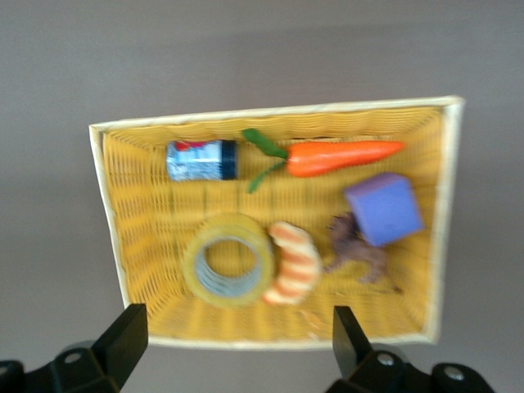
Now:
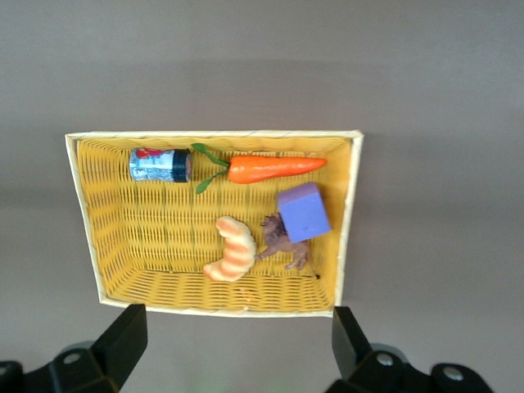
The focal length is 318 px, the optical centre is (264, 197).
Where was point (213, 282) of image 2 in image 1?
[268, 305]
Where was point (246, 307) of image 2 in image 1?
[311, 334]
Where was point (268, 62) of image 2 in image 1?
[327, 30]
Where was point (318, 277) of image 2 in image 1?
[400, 291]
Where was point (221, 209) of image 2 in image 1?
[275, 213]
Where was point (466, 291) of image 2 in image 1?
out of view
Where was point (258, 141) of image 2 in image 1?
[325, 119]
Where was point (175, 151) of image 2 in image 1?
[221, 140]
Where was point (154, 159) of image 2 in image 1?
[197, 151]
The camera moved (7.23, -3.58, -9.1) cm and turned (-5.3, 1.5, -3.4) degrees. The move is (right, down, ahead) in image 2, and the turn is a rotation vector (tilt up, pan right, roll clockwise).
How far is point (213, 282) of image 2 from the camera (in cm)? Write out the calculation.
Match in image 1: (268, 305)
Lens distortion: small
Corrected for the turn = (268, 305) rotated by (5.3, -1.5, 3.4) degrees = (254, 273)
Shift in x = 254 - 213 = 41 px
Pixels from centre = 254 - 264 = -10 px
Depth = (focal length · move right - pixels from centre · move ahead) / shift = (318 · 7.23 - (-10) · (-9.1)) / 41 = (2299.14 - 91) / 41 = 2208.14 / 41 = 53.9 cm
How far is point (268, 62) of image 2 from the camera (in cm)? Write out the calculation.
Match in image 1: (327, 30)
Lens distortion: small
Corrected for the turn = (327, 30) rotated by (5.3, -1.5, 3.4) degrees = (333, -4)
Shift in y = -4 - 62 = -66 px
Pixels from centre = -4 - 197 = -201 px
Depth = (focal length · move down - pixels from centre · move ahead) / shift = (318 · (-3.58) - (-201) · (-9.1)) / (-66) = (-1138.44 - 1829.1) / (-66) = -2967.54 / (-66) = 45.0 cm
